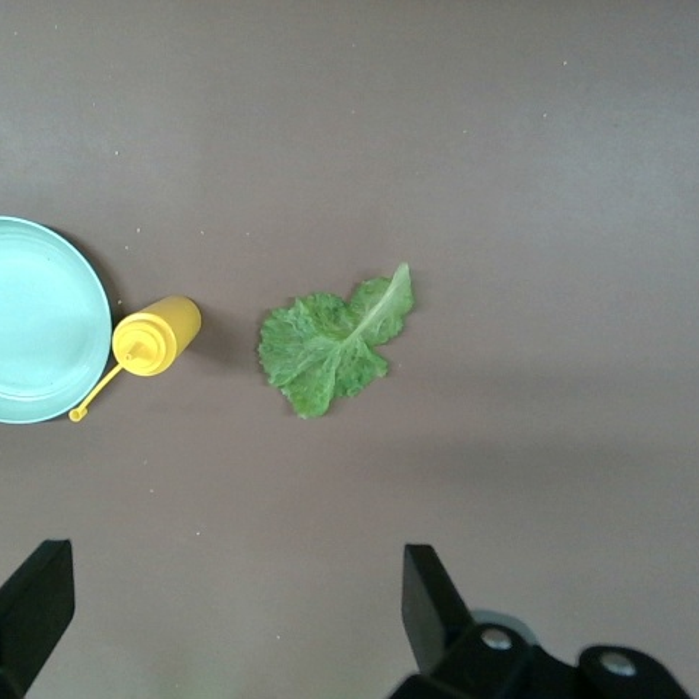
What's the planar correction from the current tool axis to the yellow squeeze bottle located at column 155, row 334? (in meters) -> left: 0.077 m and up: 0.044 m
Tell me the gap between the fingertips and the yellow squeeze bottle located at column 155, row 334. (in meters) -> around 0.262 m
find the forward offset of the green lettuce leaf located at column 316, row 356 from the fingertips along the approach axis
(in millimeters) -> around 379 mm
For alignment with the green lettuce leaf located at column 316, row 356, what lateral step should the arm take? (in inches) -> right: 1.9 in
